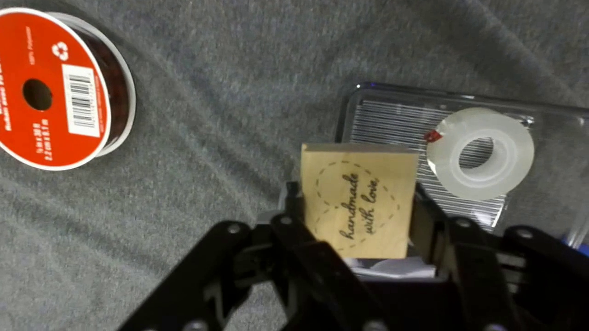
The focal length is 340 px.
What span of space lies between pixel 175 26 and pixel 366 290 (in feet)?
0.653

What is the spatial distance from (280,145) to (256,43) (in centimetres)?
6.8

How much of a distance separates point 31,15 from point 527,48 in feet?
0.946

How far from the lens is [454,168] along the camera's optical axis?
21.5 centimetres

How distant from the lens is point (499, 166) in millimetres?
214

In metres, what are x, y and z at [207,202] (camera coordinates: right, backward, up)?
(-0.066, -0.256, -0.026)

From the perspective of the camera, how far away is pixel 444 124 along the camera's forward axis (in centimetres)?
21.1

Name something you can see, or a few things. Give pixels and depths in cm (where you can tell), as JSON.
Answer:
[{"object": "clear tray", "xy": [414, 93]}, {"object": "tabletop", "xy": [193, 197], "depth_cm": 25.6}, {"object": "tape roll", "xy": [511, 149], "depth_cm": 20.9}]

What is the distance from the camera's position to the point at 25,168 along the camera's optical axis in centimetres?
26.0

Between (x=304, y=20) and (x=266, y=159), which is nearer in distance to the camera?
(x=304, y=20)

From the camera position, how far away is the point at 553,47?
0.631 feet

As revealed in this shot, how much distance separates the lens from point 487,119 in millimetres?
203

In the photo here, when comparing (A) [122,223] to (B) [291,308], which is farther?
(A) [122,223]

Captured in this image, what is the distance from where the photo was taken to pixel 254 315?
29.0cm

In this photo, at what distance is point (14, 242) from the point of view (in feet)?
0.944

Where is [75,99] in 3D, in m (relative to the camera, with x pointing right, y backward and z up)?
(-0.138, -0.214, 0.043)

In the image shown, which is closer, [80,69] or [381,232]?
[381,232]

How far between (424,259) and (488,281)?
0.180ft
